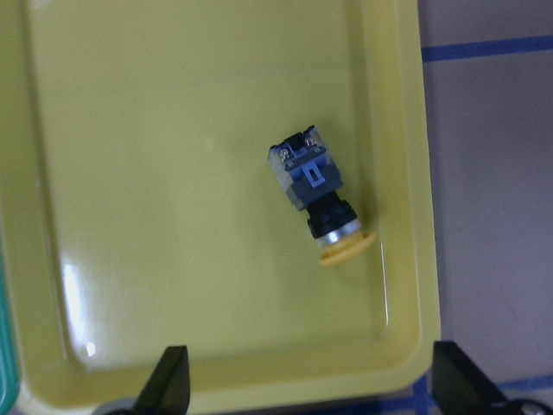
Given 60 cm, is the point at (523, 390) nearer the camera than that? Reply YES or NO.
YES
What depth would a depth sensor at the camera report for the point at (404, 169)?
Approximately 23.8 cm
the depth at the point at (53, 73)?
Approximately 24.9 cm
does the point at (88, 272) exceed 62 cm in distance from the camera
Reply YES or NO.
NO
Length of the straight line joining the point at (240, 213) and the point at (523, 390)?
Approximately 23.4 cm
